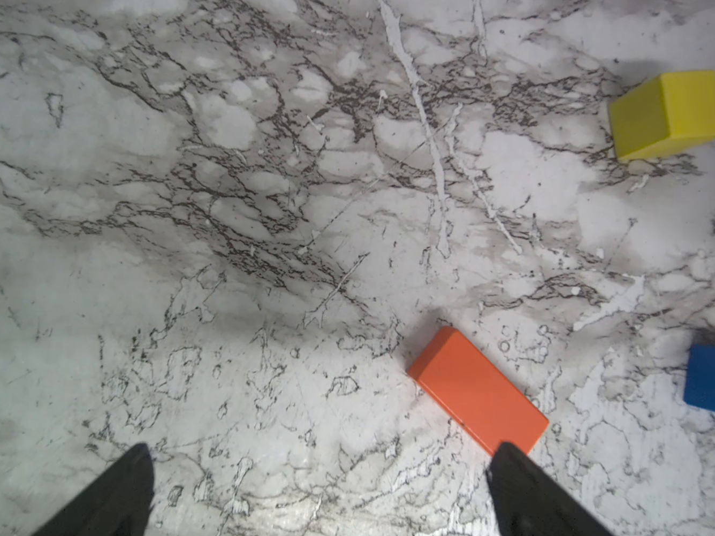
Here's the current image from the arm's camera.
Which way should the end effector shift to line up with the orange brick, left or right?
Relative to the gripper, the orange brick is on the right.
What is the forward (approach-axis) distance from the jaw tips to the orange brick, in cm? Roughly is fine.
The forward distance from the fingertips along the gripper's pointing direction to the orange brick is 6 centimeters.
